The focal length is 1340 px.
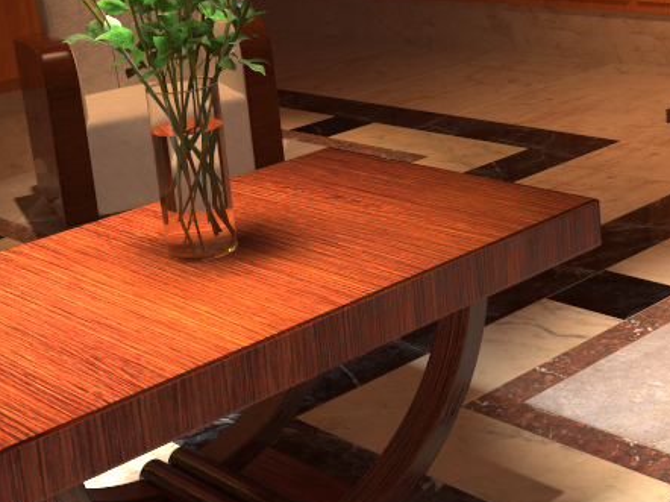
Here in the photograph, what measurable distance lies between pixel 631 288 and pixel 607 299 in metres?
0.09

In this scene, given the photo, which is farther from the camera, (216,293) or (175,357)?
(216,293)

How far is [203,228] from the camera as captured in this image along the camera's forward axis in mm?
2206

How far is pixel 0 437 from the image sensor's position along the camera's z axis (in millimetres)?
1686

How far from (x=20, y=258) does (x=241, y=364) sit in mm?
651

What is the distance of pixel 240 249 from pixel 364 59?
14.3 ft

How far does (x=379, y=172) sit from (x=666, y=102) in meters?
2.77

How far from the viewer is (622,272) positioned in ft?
11.4

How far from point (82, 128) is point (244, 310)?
2.28 metres

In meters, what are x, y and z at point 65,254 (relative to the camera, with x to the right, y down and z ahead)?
(-0.46, 0.00, 2.34)

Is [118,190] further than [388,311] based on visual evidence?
Yes

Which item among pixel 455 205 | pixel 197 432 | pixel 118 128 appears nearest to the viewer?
pixel 455 205

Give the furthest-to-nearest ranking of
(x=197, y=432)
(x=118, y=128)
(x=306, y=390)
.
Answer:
(x=118, y=128) → (x=197, y=432) → (x=306, y=390)

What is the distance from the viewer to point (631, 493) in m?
2.45

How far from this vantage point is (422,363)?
10.1 ft

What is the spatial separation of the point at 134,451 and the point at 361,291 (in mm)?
432

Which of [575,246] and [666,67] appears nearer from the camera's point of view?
[575,246]

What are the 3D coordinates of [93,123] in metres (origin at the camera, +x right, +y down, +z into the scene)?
(-0.75, -0.39, 4.16)

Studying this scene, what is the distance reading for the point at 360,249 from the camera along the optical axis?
86.8 inches

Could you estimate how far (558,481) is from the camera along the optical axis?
252cm

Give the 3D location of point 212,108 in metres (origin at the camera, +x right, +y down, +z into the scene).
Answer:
(-0.20, -0.23, 2.17)

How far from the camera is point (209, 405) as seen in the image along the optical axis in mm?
1842

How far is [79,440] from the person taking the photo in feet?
5.64
